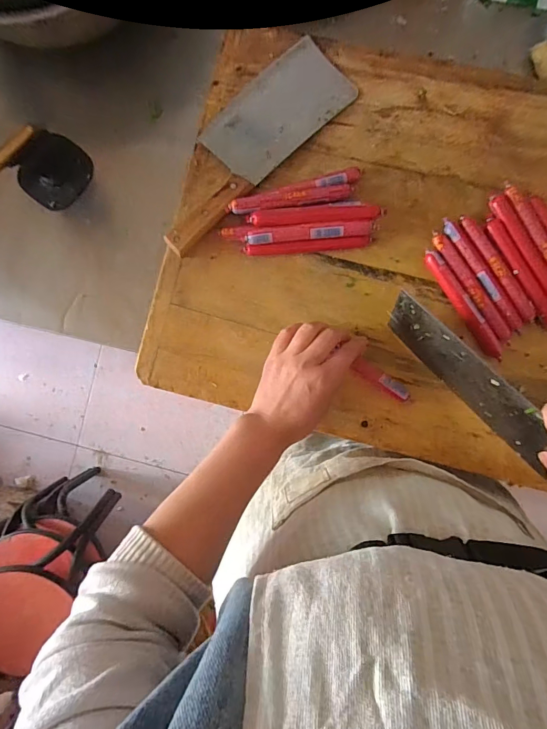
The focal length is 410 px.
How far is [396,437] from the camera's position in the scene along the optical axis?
1.464 feet

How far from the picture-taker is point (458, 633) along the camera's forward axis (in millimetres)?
166

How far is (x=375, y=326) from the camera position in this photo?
0.461 meters

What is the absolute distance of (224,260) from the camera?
0.468m

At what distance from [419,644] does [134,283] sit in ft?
1.588

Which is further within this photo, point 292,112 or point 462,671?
point 292,112

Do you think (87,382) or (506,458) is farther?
(87,382)

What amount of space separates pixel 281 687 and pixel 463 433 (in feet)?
1.158

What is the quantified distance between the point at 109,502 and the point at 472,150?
3.864 feet

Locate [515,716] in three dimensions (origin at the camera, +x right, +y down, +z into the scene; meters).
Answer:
(0.082, 0.119, 0.139)

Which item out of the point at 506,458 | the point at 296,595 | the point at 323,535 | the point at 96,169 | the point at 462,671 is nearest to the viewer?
the point at 462,671

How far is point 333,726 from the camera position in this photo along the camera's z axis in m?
0.143

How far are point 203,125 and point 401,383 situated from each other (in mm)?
377

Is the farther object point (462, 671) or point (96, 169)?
point (96, 169)

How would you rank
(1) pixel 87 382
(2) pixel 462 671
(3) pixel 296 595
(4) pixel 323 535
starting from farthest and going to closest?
(1) pixel 87 382, (4) pixel 323 535, (3) pixel 296 595, (2) pixel 462 671

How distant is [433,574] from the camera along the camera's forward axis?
199mm

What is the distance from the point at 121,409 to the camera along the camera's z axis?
1.376 meters

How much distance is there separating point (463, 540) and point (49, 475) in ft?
4.717

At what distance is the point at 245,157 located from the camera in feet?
1.551

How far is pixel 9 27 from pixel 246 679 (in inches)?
27.54

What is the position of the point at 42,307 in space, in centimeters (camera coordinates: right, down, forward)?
(-30.8, -7.6, 54.6)

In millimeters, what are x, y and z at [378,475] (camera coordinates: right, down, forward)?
(104, 110, 406)

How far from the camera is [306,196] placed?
0.448 meters
